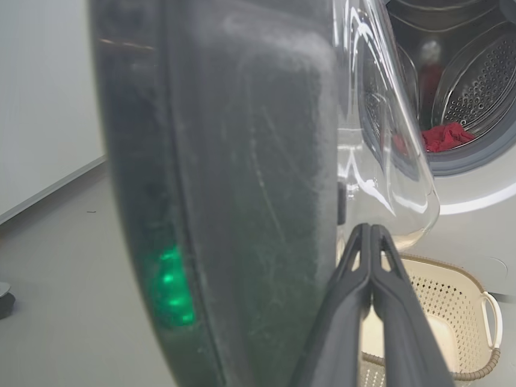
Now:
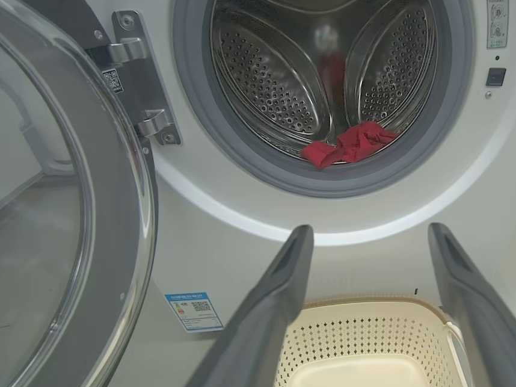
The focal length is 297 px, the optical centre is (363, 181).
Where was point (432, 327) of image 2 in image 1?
[470, 295]
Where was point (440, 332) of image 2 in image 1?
[476, 300]
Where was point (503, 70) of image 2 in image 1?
out of view
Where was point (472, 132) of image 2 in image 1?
out of view
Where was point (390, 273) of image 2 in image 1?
[445, 246]
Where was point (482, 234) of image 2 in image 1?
out of view
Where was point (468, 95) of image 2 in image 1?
out of view
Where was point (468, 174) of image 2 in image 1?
out of view
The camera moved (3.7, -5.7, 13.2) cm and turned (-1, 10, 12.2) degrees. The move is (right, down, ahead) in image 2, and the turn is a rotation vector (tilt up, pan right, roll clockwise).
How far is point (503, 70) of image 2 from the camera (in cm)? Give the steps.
Same point in image 1: out of view, so can't triangulate
Depth by eye ≈ 33.3 cm
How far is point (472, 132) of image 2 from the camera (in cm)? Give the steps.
Same point in image 1: out of view, so can't triangulate
Depth by eye ≈ 37.4 cm
